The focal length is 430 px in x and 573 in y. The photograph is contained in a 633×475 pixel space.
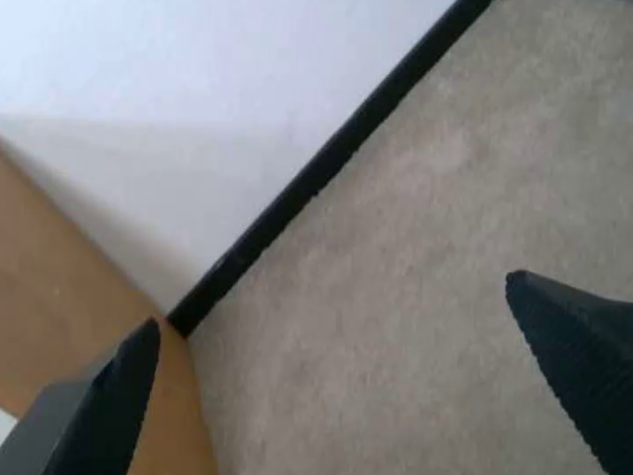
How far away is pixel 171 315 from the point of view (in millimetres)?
798

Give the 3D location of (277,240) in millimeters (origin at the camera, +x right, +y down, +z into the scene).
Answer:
(-75, 5, 828)

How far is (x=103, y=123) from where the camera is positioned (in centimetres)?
62.6

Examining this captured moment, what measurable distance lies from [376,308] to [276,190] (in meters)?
0.26

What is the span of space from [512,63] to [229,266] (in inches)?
22.31

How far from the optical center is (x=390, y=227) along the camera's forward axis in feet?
2.33

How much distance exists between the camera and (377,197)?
0.75 m

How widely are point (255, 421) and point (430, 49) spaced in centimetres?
58.5

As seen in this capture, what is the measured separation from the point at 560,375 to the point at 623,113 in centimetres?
63.3

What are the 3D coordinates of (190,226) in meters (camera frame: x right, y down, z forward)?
(-0.219, -0.014, 0.749)

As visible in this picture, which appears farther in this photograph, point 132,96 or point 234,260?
point 234,260

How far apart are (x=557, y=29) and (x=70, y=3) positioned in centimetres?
74.6

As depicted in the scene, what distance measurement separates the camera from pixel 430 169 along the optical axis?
727 millimetres

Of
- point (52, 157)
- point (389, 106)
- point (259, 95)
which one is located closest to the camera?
point (52, 157)

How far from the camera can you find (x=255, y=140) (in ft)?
2.42

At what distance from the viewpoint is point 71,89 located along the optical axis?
593 millimetres

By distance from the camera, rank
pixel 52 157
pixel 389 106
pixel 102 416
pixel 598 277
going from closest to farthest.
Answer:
pixel 102 416
pixel 598 277
pixel 52 157
pixel 389 106

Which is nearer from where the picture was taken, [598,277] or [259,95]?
[598,277]

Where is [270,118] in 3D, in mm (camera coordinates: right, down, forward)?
(-77, -150, 736)

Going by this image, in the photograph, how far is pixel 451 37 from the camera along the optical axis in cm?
82.3

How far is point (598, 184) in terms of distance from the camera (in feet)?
1.88

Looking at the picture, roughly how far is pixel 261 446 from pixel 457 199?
0.41 meters

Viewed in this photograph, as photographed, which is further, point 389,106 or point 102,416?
point 389,106
